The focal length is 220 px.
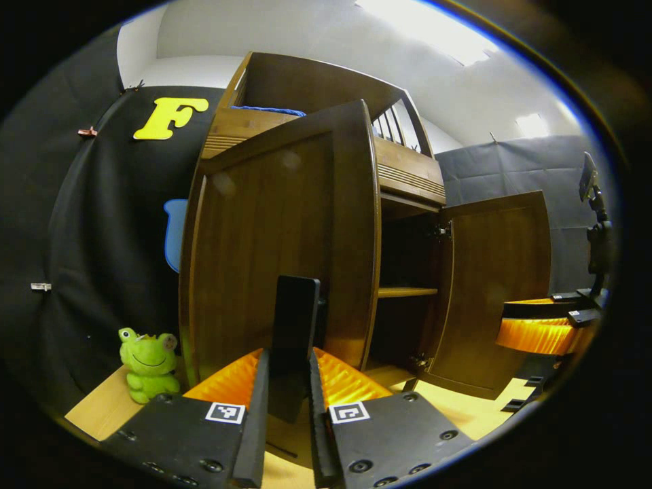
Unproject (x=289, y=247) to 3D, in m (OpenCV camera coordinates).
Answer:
(-0.030, 0.003, 0.176)

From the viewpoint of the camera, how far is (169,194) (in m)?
0.61

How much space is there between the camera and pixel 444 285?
18.46 inches

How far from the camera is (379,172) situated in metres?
0.43

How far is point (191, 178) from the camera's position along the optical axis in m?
0.66

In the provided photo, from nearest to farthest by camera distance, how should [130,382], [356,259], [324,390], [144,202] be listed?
[324,390] < [356,259] < [130,382] < [144,202]

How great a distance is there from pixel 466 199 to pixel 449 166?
0.984ft

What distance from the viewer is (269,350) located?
0.12 m

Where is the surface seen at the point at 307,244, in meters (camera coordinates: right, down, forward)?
(-0.014, 0.000, 0.168)

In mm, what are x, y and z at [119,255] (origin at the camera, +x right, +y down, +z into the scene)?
(-715, 41, 505)

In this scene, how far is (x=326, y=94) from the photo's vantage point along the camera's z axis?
0.68m

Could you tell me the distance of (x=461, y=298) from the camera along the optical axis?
1.355 ft

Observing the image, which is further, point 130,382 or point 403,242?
point 403,242

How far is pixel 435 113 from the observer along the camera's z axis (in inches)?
70.81

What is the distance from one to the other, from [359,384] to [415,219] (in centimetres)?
58.5

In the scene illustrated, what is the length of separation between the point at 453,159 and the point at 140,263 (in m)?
1.81

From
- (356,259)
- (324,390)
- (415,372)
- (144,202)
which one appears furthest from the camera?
(144,202)

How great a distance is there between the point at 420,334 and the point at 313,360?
20.67 inches

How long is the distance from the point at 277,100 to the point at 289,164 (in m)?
0.80

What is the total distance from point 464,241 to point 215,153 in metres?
0.55

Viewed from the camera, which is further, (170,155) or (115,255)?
(170,155)

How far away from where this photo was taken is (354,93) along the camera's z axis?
0.66 m

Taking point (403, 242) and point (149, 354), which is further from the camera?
point (403, 242)
